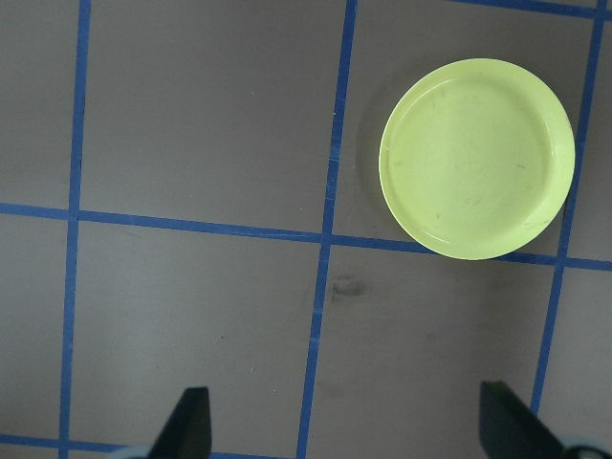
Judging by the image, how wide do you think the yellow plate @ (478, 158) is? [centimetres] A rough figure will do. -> 19
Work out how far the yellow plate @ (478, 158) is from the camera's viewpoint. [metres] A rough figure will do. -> 0.43
